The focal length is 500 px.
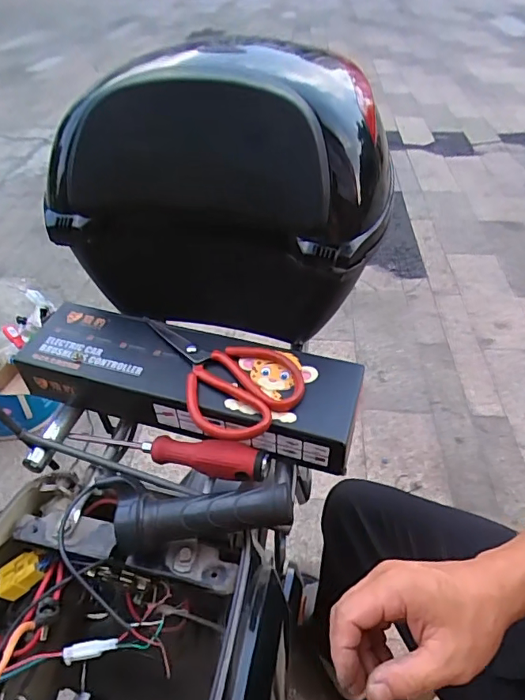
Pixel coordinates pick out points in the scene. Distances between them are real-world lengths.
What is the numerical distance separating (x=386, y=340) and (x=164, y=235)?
1.20m

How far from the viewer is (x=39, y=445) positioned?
1.619 feet

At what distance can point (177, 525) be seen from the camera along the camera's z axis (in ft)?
1.32

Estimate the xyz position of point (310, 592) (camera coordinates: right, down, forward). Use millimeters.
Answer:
(95, 485, 1000)

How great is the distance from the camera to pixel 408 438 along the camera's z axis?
1.30 m

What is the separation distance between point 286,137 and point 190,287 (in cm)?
18.1

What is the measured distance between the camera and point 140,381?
47.4 centimetres

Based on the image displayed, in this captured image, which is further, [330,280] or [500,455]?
[500,455]

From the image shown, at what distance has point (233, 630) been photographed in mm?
375

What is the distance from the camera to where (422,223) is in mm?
2037

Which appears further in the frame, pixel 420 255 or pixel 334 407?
pixel 420 255

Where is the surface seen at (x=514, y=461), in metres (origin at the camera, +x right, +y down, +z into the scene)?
(0.619, 0.275, 1.235)

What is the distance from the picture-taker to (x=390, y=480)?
1.22 metres

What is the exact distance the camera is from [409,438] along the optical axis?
130.4cm

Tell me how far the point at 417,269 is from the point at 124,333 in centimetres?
155.9

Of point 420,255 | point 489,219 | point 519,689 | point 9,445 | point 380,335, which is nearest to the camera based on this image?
point 519,689

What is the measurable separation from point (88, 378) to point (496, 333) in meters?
1.44

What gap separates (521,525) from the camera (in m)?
1.10

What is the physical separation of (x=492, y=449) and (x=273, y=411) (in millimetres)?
1023

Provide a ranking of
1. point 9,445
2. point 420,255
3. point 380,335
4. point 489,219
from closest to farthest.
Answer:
point 9,445 < point 380,335 < point 420,255 < point 489,219

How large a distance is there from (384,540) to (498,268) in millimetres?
1558

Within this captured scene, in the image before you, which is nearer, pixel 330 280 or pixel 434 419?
pixel 330 280

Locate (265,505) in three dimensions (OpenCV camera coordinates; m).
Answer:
(0.002, 0.122, 0.393)
